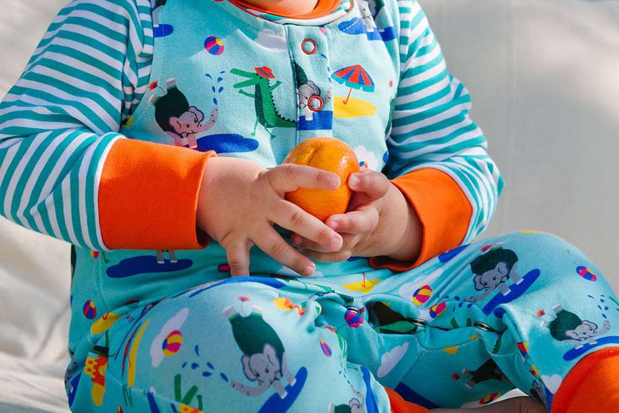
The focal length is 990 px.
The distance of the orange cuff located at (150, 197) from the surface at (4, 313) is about 270 mm.
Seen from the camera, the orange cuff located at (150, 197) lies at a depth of 690 mm.
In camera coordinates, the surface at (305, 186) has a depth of 661 mm.
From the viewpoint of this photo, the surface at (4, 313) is 882 mm away.
